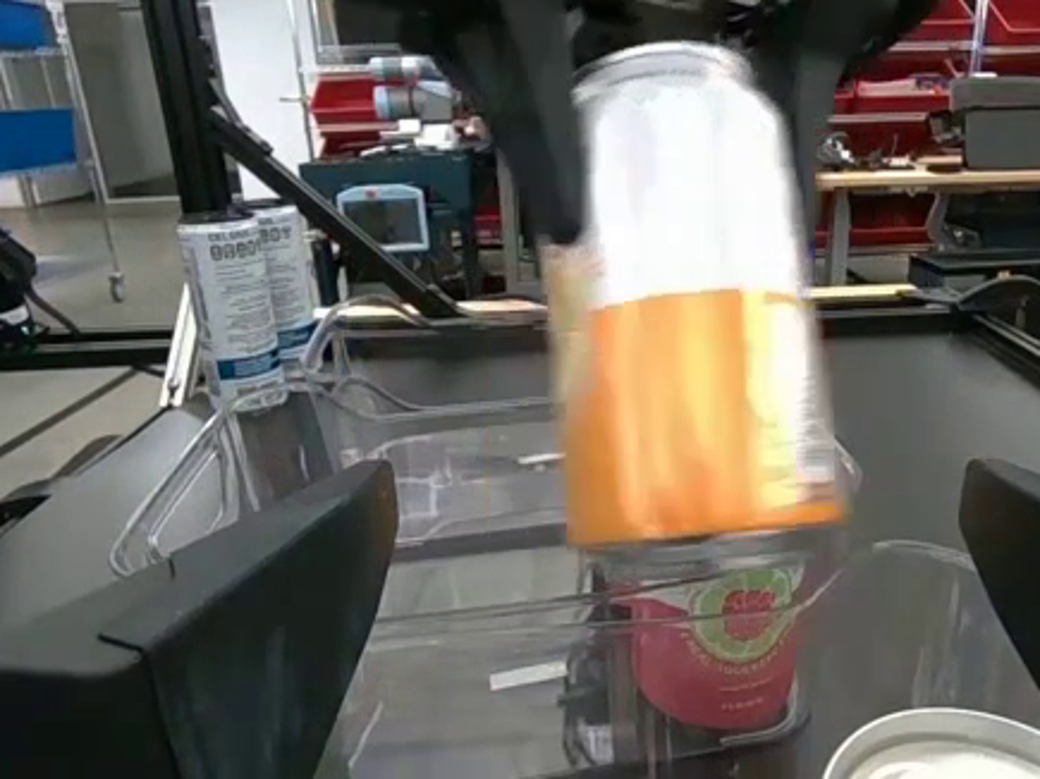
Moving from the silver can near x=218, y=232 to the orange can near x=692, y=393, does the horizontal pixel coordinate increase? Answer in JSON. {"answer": "yes"}
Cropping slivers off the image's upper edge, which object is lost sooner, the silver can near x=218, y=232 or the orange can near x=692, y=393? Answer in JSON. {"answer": "the silver can"}
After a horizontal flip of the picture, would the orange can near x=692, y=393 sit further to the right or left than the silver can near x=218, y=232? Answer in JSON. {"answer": "left"}
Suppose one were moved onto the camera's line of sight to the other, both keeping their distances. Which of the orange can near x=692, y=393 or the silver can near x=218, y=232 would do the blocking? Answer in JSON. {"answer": "the orange can"}
